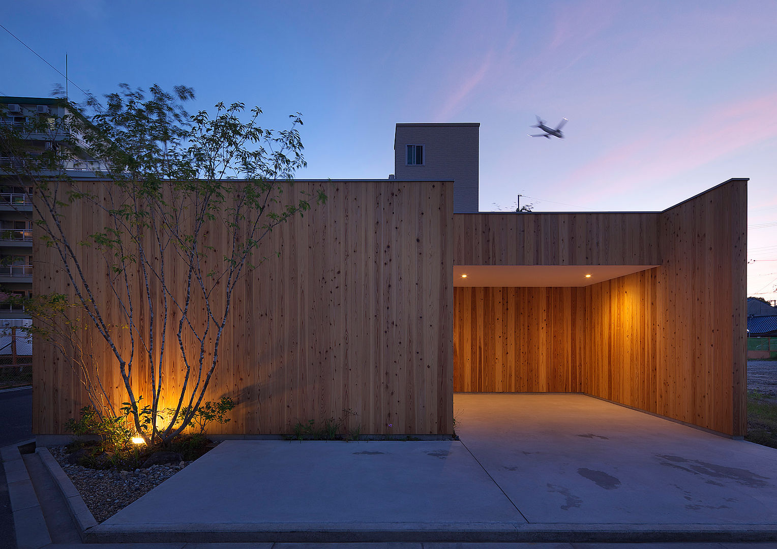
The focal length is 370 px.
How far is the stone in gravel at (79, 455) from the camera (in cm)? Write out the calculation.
Opposite edges: (68, 462), (90, 451)
True size ≈ 28.2 cm
Apparent size = √((90 − 68)² + (462 − 451)²) = 25 px
Depth = focal length × true size / apparent size = 370 × 28.2 / 25 = 417.4 cm
